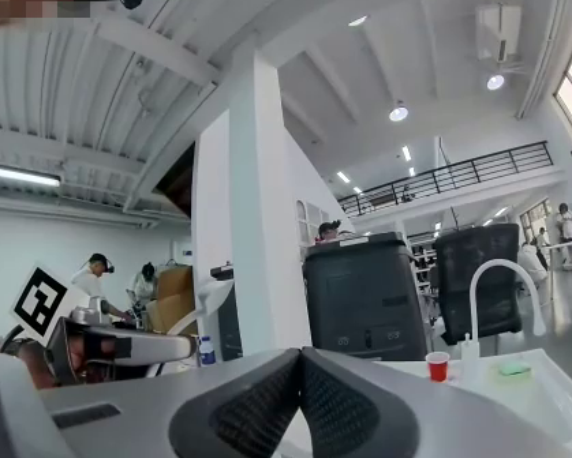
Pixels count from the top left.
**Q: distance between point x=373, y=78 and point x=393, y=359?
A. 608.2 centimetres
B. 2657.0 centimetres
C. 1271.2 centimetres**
A

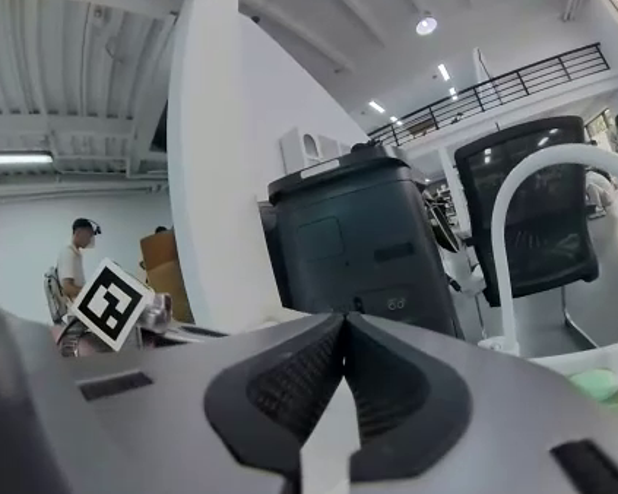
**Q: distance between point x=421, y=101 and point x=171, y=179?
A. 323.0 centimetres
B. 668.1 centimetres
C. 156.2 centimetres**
B

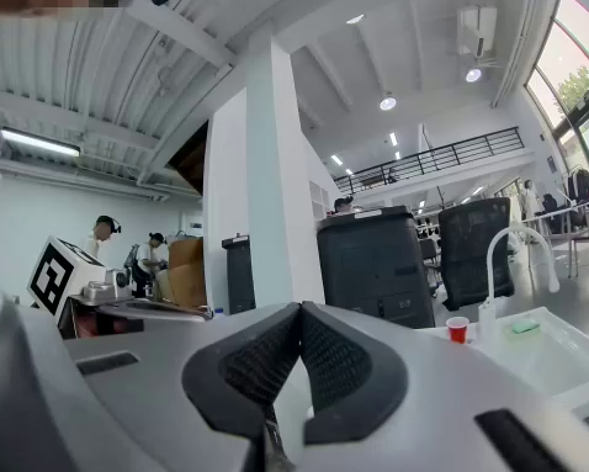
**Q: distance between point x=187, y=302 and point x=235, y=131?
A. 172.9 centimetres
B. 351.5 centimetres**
A

